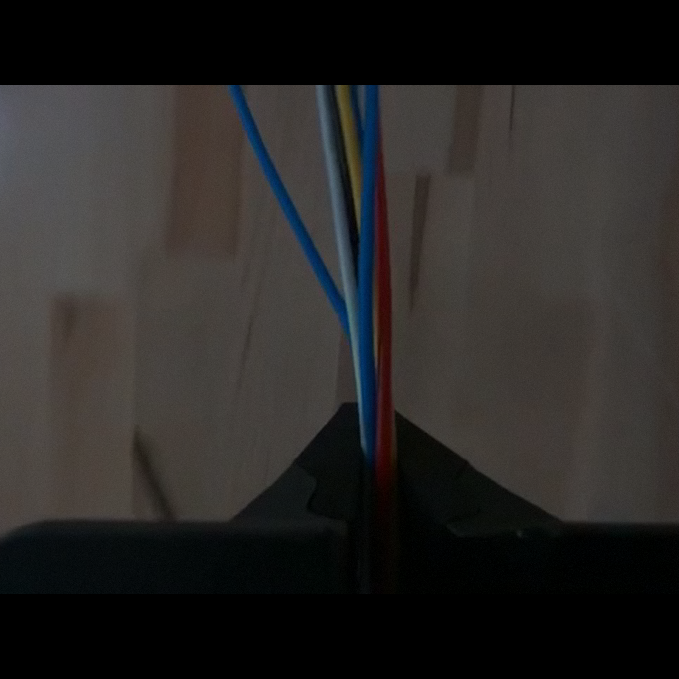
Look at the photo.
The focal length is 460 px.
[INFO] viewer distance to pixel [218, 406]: 17.9 centimetres
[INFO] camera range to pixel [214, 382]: 17.8 centimetres
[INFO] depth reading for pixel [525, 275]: 15.6 centimetres
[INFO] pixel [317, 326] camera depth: 16.9 centimetres
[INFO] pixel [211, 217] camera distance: 17.0 centimetres
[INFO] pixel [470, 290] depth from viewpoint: 15.9 centimetres
